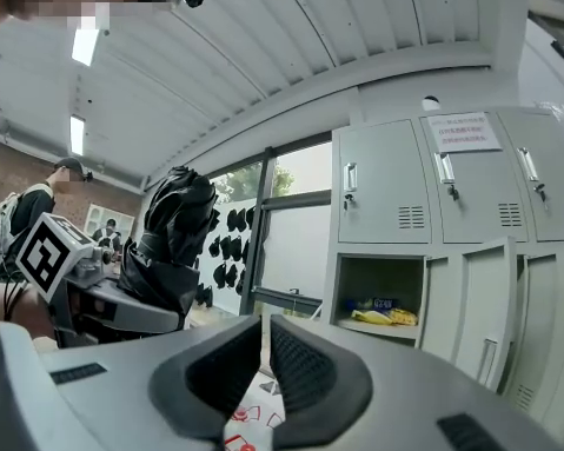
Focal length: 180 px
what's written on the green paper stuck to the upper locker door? The paper on the upper locker door is white with reddish print, not green.
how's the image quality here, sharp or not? It's a bit soft and smeary, with strong wide-angle distortion.
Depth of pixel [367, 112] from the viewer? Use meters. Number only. 1.12
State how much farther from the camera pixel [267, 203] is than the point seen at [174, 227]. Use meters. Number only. 1.57
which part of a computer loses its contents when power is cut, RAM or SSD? RAM
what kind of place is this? indoor room with metal lockers
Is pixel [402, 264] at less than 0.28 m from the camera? No
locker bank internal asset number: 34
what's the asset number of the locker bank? The locker bank's asset number is 34.
